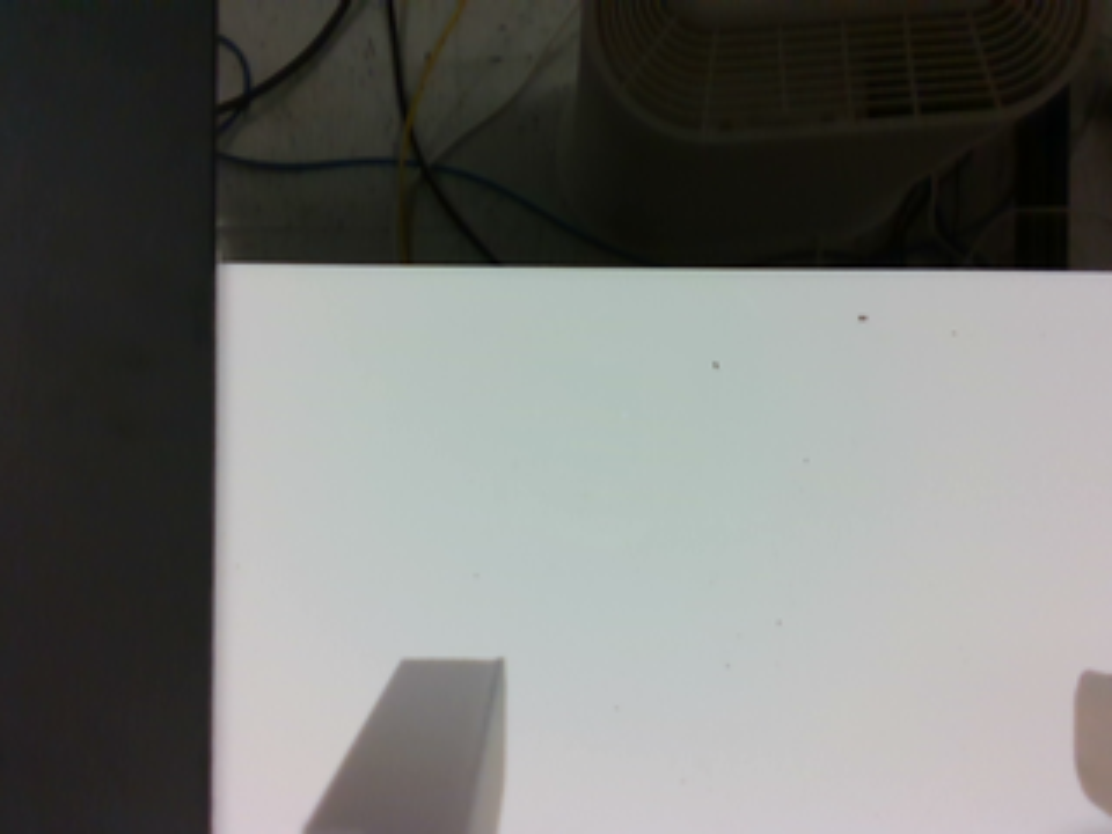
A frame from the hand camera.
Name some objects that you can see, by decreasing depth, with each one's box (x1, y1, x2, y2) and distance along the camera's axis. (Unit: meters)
- black cable: [935, 153, 983, 268]; 1.336 m
- black cable: [876, 177, 931, 268]; 1.331 m
- blue cable: [219, 153, 657, 268]; 1.317 m
- black cable: [215, 0, 351, 115]; 1.309 m
- black cable: [386, 0, 500, 264]; 1.302 m
- beige plastic air purifier: [559, 0, 1095, 264]; 0.846 m

